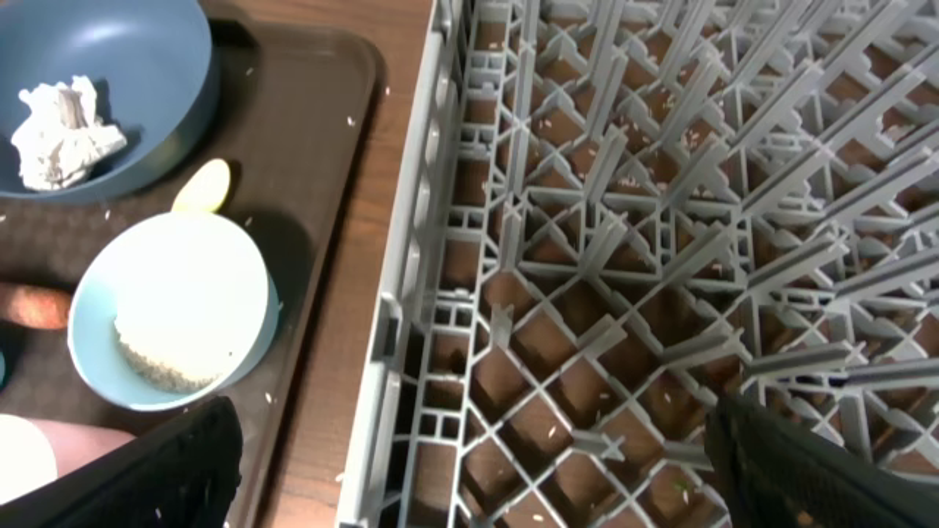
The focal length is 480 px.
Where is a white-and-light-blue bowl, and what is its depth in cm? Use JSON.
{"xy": [187, 254], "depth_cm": 31.1}
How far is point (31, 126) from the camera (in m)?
0.35
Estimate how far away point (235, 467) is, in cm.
9.5
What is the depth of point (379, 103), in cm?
37.8
